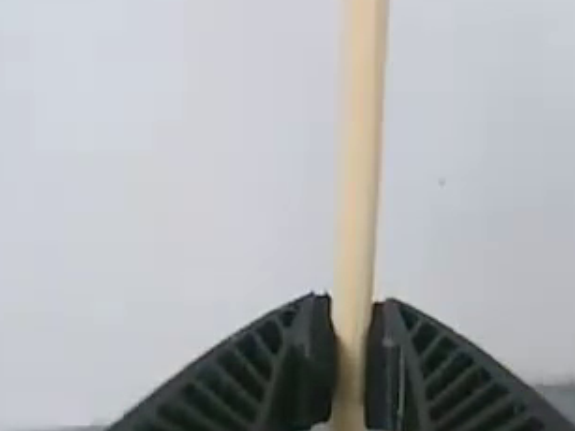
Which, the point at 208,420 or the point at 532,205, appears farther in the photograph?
the point at 532,205

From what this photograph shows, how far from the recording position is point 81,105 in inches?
13.99

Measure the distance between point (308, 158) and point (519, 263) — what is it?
12.0 cm

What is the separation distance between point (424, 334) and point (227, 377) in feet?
0.090

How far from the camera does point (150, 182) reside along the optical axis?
378 mm

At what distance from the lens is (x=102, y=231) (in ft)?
1.295

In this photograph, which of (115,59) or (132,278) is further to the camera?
(132,278)

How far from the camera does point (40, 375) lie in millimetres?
449

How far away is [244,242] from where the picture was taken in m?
0.397

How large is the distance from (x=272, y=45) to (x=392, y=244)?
0.116 metres

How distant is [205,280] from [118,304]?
43mm

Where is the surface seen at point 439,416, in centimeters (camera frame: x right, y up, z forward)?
(1.8, -2.4, 10.1)

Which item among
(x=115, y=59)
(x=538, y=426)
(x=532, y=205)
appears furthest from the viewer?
(x=532, y=205)

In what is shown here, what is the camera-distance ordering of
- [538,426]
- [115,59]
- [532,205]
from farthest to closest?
[532,205]
[115,59]
[538,426]

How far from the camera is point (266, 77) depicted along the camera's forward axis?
345 millimetres

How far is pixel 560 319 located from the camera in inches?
16.73

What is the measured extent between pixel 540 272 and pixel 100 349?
0.219 meters

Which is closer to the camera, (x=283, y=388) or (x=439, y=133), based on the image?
(x=283, y=388)

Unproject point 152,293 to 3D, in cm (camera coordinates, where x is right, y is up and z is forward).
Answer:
(-6.2, -3.6, 41.7)

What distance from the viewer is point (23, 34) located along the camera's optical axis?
337 mm

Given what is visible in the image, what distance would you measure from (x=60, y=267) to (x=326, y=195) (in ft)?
0.413

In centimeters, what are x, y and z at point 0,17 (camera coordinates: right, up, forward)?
(-10.6, 7.5, 33.3)

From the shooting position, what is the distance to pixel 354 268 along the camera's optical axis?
0.127m
